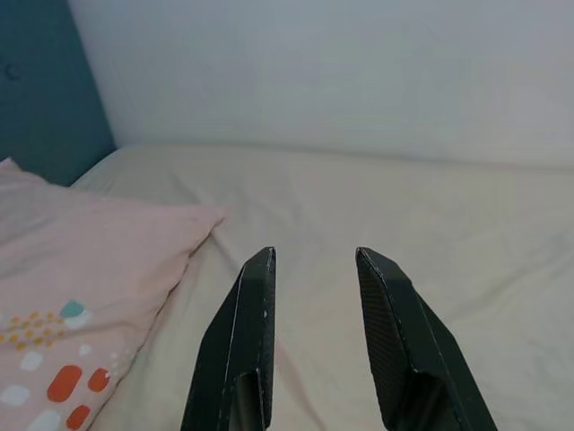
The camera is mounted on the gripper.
Q: How far is the spot at x=107, y=329 from where the picture was taken?
A: The camera is 456 mm from the spot at x=107, y=329.
Q: Which object has the greater depth, the spot at x=350, y=191 or the spot at x=438, y=262?
A: Looks like the spot at x=350, y=191.
Q: Is the spot at x=97, y=299 nearer to the point the photo was taken from than the spot at x=321, y=115? True or false?
A: true
Q: Say the depth of the spot at x=140, y=302.
A: Roughly 508 mm.
Q: Based on this photo, what's the distance between the spot at x=438, y=262 and the spot at x=107, y=329?
A: Best guess: 519 mm.
Q: How far apart are the spot at x=350, y=191 and the spot at x=140, y=302 in real space, point to point?
A: roughly 477 mm
